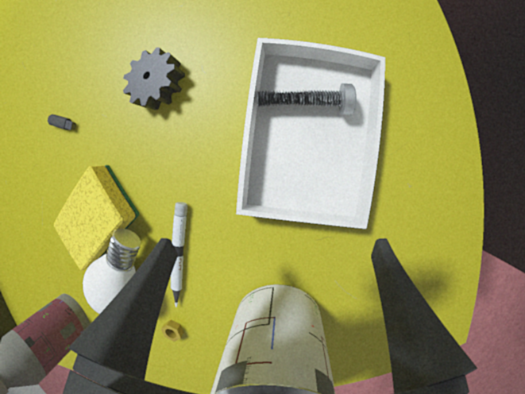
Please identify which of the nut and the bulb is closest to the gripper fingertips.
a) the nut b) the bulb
b) the bulb
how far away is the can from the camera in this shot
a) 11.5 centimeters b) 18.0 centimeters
a) 11.5 centimeters
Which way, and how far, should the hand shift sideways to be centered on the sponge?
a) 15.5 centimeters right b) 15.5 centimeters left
b) 15.5 centimeters left
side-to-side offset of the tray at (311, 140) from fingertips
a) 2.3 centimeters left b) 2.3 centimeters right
b) 2.3 centimeters right
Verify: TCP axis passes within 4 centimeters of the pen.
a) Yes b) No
b) No
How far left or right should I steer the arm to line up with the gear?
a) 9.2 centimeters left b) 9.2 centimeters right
a) 9.2 centimeters left
